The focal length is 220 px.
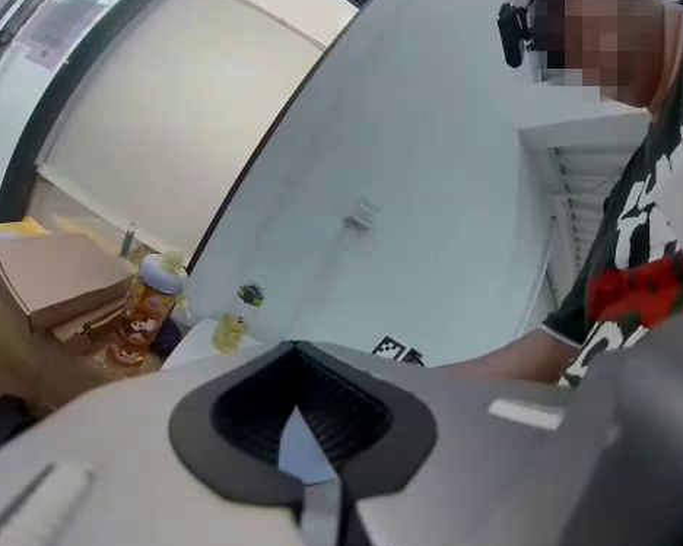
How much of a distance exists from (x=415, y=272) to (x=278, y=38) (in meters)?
1.216

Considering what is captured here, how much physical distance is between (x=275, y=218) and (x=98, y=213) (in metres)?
0.746

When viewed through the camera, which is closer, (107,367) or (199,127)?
(107,367)

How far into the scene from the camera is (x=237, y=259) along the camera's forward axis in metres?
0.544

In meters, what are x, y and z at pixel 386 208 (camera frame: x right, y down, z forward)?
(0.159, -0.221, 0.749)

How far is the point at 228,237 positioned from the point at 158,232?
43.4 centimetres

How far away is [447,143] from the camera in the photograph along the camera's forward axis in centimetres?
81.7

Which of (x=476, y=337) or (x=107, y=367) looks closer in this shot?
(x=107, y=367)

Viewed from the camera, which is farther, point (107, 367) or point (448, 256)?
point (448, 256)

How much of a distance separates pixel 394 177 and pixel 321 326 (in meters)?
0.574

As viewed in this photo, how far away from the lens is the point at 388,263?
820 millimetres

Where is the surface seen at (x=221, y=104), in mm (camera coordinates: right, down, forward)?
(-456, -664, 625)

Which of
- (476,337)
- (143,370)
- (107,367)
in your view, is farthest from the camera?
(476,337)

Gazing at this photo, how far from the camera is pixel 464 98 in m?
0.819

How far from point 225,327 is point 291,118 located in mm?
570

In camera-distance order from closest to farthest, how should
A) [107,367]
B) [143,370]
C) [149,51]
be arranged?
[107,367] → [143,370] → [149,51]

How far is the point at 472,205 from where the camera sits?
98.7cm

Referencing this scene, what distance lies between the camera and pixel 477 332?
1.337 meters

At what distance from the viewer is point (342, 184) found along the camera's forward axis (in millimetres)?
645

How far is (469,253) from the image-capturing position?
1059 mm

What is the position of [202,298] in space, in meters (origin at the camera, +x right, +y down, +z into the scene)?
(-0.370, 0.081, 0.524)

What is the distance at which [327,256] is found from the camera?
691mm

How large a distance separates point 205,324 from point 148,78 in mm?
997
